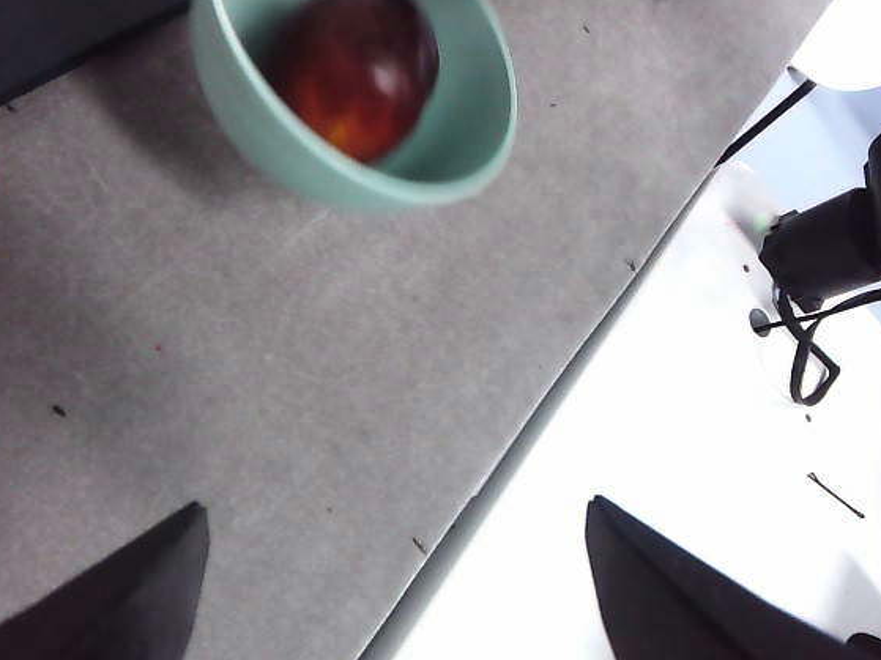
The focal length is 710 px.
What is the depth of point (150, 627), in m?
0.099
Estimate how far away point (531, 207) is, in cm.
40.5
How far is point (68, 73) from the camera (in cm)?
29.9
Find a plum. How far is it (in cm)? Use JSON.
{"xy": [356, 66], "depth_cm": 26.1}
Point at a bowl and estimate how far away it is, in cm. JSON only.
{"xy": [475, 118], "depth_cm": 29.9}
